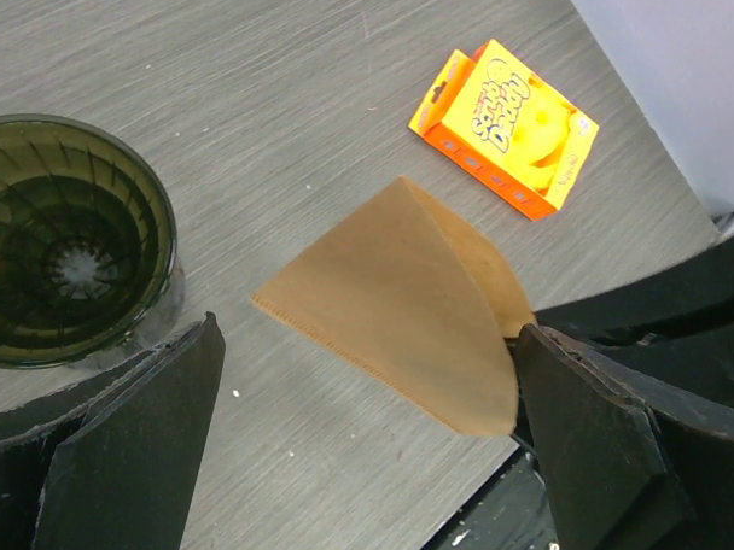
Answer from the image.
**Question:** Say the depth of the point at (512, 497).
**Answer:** Somewhere near 44.8 centimeters.

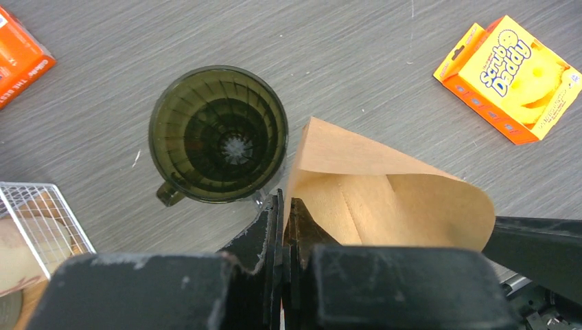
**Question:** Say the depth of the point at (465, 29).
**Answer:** Somewhere near 41.9 centimeters.

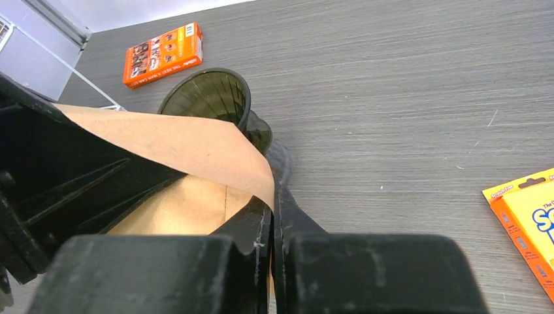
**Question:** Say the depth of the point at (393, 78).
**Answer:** Somewhere near 42.4 centimeters.

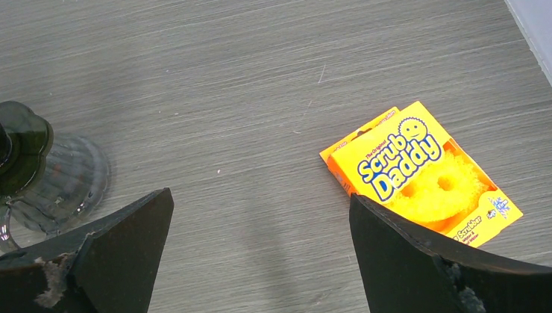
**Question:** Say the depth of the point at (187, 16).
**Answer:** Somewhere near 43.2 centimeters.

